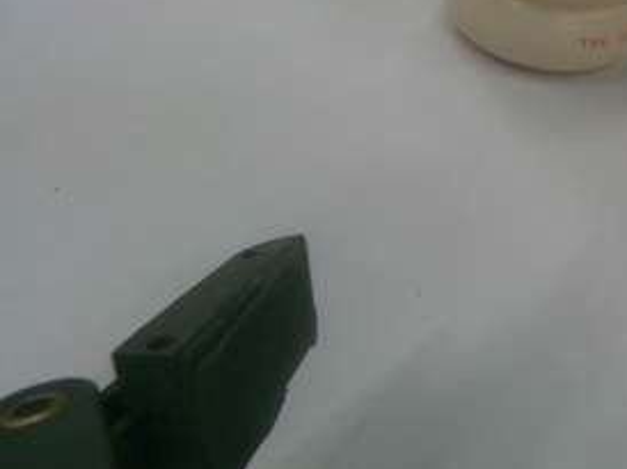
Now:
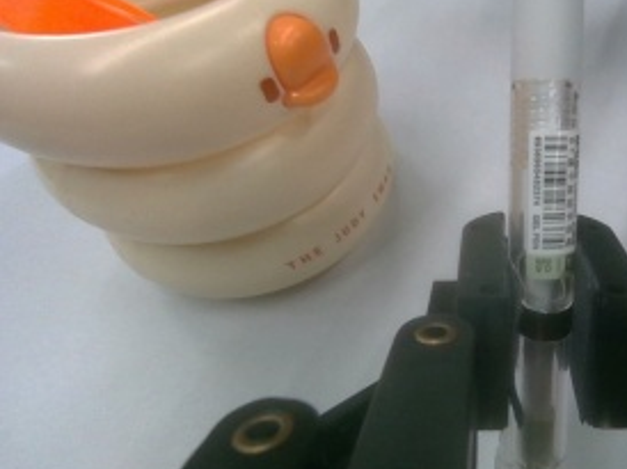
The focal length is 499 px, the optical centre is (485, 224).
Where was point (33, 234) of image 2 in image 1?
out of view
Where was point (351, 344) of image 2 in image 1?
[600, 123]
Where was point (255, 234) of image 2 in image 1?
[577, 3]
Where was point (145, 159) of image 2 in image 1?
out of view
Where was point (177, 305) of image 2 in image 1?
[470, 62]
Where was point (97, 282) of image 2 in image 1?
[413, 32]
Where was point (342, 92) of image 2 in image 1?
out of view
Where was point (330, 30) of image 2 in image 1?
out of view
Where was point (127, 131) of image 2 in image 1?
out of view
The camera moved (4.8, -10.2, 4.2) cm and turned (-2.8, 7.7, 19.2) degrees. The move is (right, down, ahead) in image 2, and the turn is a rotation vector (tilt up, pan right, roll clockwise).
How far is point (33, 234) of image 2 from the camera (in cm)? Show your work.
Match in image 1: out of view, so can't triangulate
Depth by eye ≈ 19.2 cm
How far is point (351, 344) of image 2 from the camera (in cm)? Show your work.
Match in image 1: (600, 123)
Lens distortion: small
With the camera's turn undone = (600, 123) rotated by (2.8, -7.7, -19.2) degrees = (490, 79)
Shift in y = 79 − 344 = -265 px
Pixels from centre = 79 − 224 = -145 px
Depth = (focal length × move down − pixels from centre × move ahead) / shift = (499 × (-10.2) − (-145) × 4.2) / (-265) = (-5089.8 − (-609)) / (-265) = -4480.8 / (-265) = 16.9 cm
